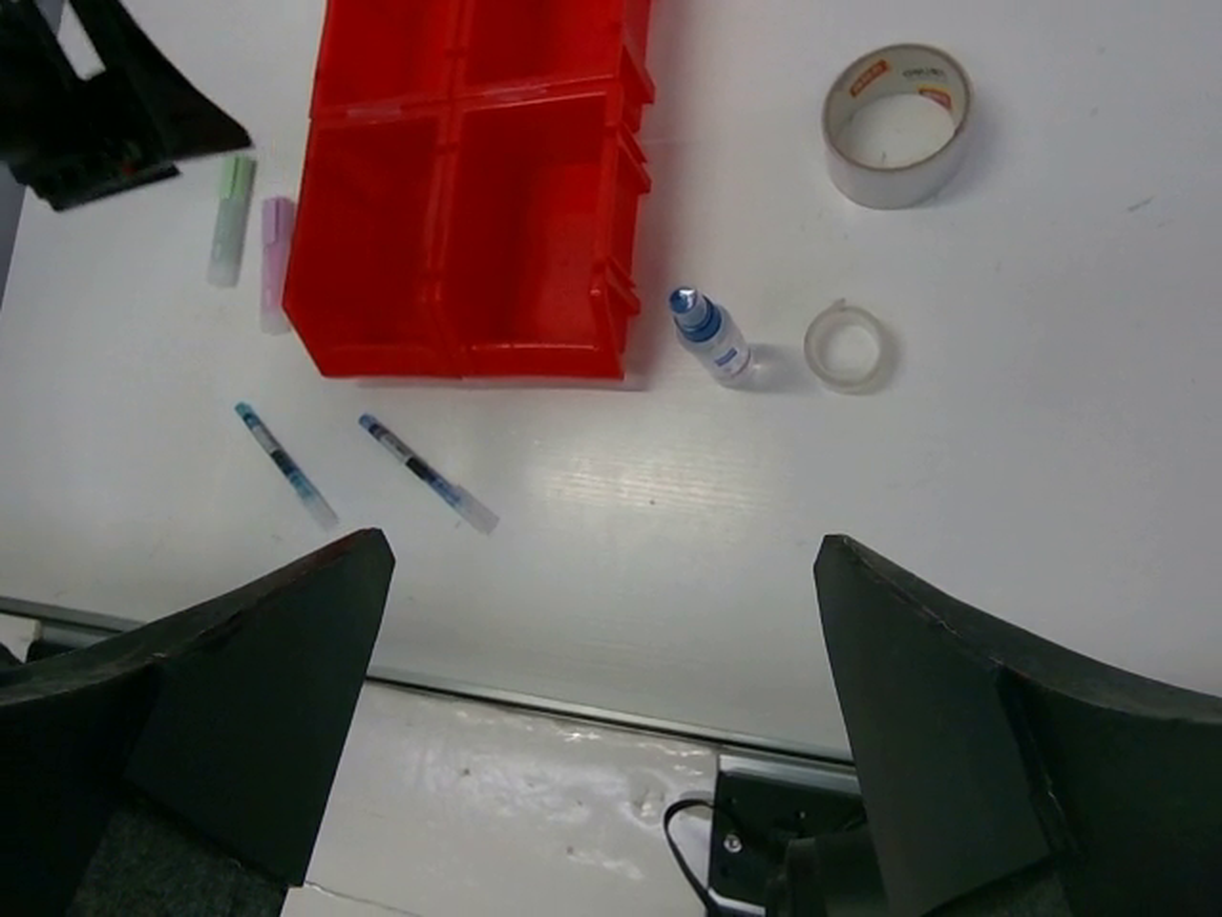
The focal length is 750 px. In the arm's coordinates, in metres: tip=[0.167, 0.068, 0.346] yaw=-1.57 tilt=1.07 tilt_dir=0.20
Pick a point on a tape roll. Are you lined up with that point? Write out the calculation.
Tape roll: pixel (927, 71)
Where the gripper would land, going straight down: (802, 568)
Offset right in the picture ≈ 0.087 m
Offset up in the picture ≈ 0.296 m
Picture right, in the arm's axes = (cos(yaw), sin(yaw)) = (cos(-1.57), sin(-1.57)) = (0.001, -1.000)
Picture up, in the arm's axes = (-sin(yaw), cos(yaw)) = (1.000, 0.001)
Move = offset right * picture right + offset up * picture up = 0.087 * (0.001, -1.000) + 0.296 * (1.000, 0.001) = (0.296, -0.087) m
New position = tip + move = (0.167, 0.068) + (0.296, -0.087) = (0.463, -0.019) m
Distance to move = sqrt(0.296^2 + (-0.087)^2) = 0.309 m
Lined up (within 0.02 m)? 0.309 >= 0.02, so no
